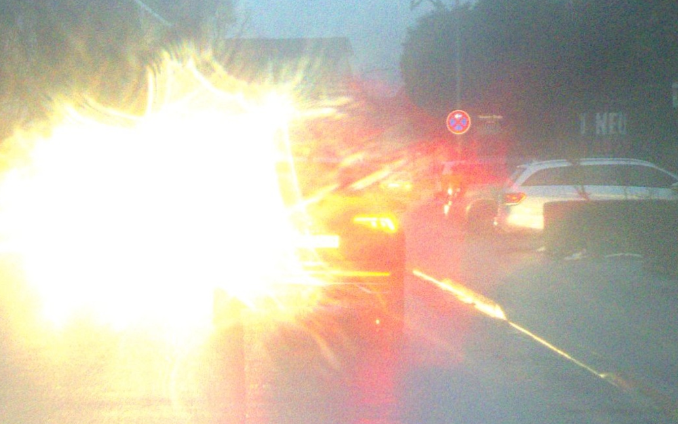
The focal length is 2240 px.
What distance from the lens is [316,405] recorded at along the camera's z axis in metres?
20.1

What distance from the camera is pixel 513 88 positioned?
2225 inches

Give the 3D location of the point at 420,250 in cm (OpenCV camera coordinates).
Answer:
(73, 34, 2009)

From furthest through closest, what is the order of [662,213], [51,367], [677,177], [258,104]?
[677,177] > [662,213] > [258,104] > [51,367]

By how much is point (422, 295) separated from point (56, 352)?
12.1 ft

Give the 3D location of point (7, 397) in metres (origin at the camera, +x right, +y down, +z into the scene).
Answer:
(-2.23, 1.24, 15.07)

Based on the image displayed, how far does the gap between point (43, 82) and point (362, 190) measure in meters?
45.8

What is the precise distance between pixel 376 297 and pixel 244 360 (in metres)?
1.30

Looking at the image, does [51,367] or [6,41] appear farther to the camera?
[6,41]

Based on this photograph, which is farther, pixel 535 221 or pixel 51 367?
pixel 535 221

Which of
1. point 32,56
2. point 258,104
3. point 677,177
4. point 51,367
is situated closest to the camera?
point 51,367

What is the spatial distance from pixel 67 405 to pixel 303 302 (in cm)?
575

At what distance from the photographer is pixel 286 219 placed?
20.1 m

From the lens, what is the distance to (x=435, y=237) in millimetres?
20111

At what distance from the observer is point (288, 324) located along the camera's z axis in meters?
20.0

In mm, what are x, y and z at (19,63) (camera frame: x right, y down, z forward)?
(-9580, -4420, 67219)

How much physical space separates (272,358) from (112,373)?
368 cm

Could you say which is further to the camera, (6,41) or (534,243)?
(6,41)

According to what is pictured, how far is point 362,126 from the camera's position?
65.5ft

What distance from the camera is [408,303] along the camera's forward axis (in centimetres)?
2010

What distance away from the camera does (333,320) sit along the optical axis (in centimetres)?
1997

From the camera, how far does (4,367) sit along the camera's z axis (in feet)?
57.0

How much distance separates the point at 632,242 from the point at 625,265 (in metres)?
0.48
